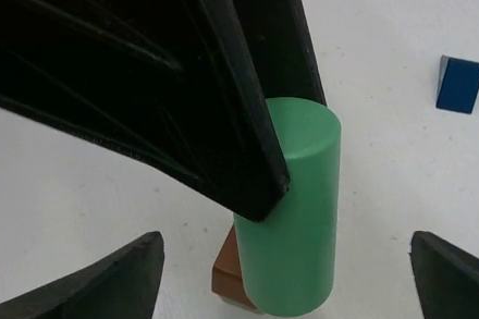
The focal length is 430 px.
The blue block located at column 462, row 84: how wide? Measure in inches. Answer: 1.2
In this picture, how far from the camera is the blue block located at column 462, row 84? Measure in inches. Answer: 13.5
Distance of the brown-orange block located at column 229, row 282 from the lens? Measure in inches. Answer: 9.8
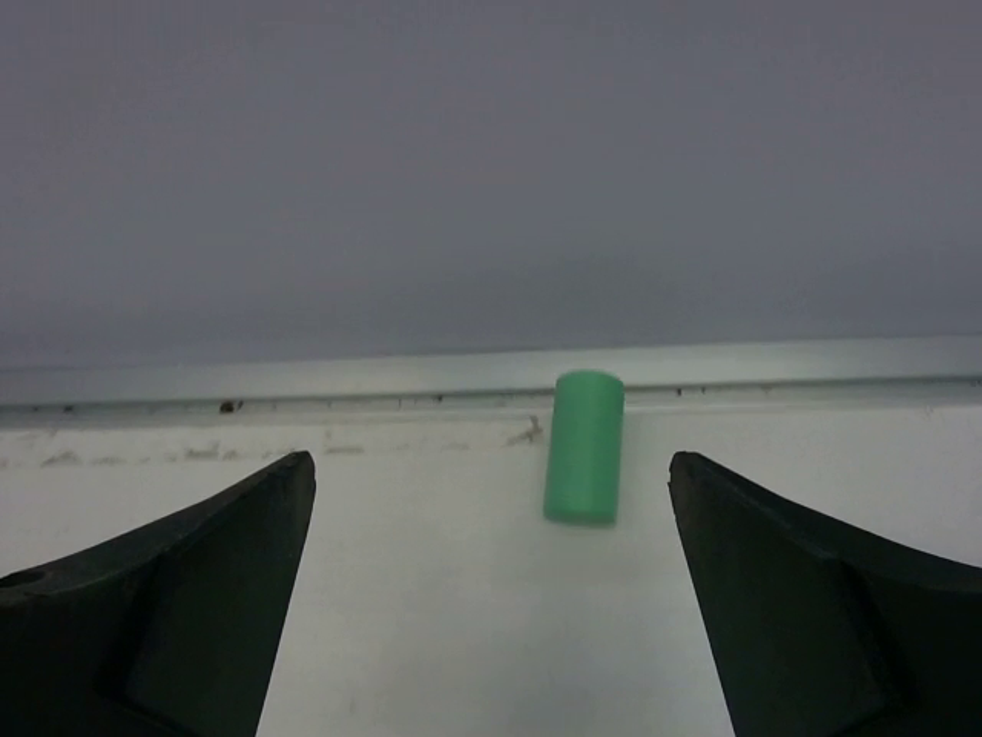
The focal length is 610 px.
The mint-green cylinder located at column 583, row 446: how wide? Measure in inches. Answer: 1.2
In this picture, how far from the camera is the mint-green cylinder located at column 583, row 446? Measure in inches. Answer: 10.0
Distance of the metal rail located at column 309, row 383 from the lens? Measure in inches. Answer: 11.6
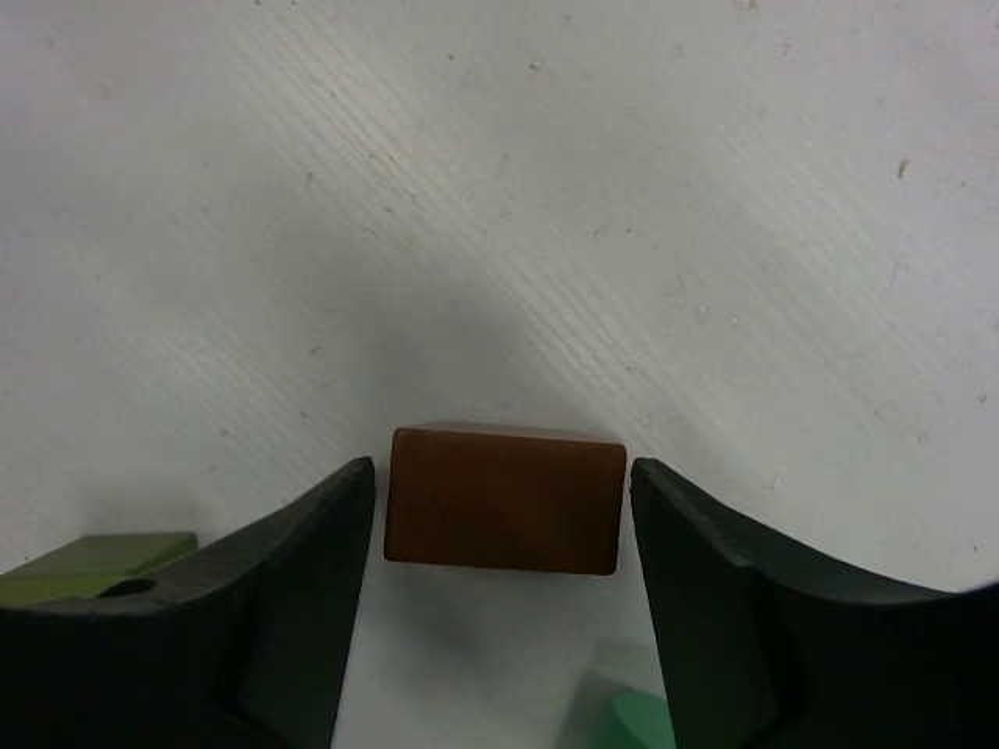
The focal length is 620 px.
The brown block located at column 503, row 503: how wide? Measure in inches. Answer: 1.2
In this picture, how far from the camera is the brown block located at column 503, row 503? Measure in inches. Answer: 5.2
